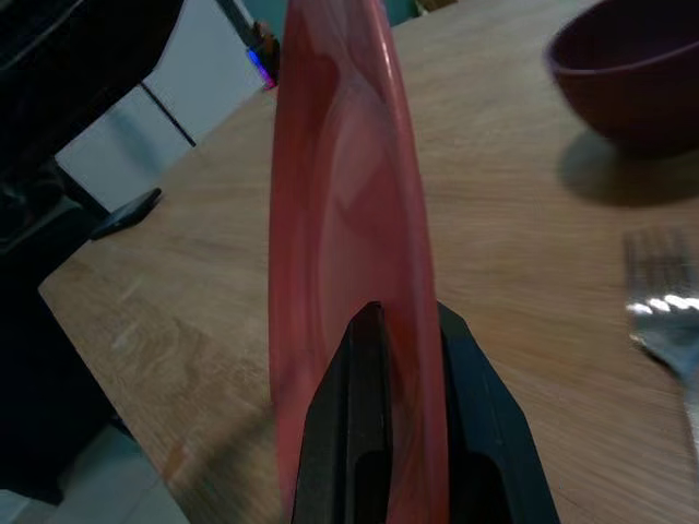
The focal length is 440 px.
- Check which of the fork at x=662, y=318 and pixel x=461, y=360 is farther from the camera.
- the fork at x=662, y=318
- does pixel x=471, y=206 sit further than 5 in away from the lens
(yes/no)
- yes
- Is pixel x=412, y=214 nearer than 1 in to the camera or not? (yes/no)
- no
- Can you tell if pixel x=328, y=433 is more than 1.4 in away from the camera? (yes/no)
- yes
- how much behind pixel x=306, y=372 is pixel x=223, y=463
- about 2.3 in
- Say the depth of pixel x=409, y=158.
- about 2.5 in
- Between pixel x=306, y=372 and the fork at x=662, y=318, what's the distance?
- about 5.5 in
